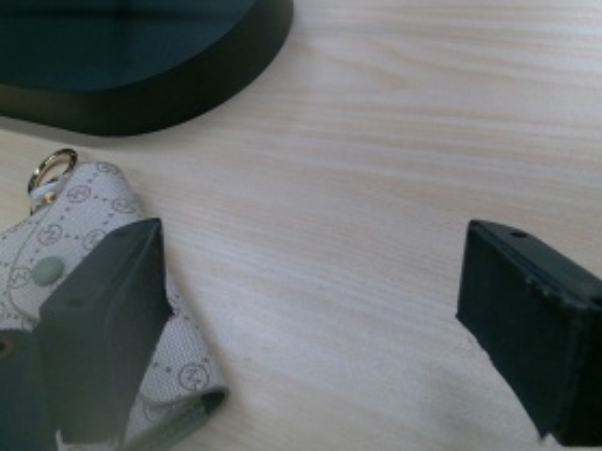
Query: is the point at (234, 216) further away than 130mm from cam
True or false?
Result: true
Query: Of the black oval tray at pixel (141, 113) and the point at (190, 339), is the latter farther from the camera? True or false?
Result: false
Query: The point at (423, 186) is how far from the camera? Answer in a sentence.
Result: It's roughly 175mm from the lens.
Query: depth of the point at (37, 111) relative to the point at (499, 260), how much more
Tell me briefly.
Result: By about 138mm.
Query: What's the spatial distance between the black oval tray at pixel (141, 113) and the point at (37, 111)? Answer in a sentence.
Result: My estimate is 61mm.
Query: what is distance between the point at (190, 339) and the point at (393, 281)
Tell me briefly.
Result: 68mm or so.
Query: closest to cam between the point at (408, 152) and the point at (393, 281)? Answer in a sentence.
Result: The point at (393, 281) is closest.
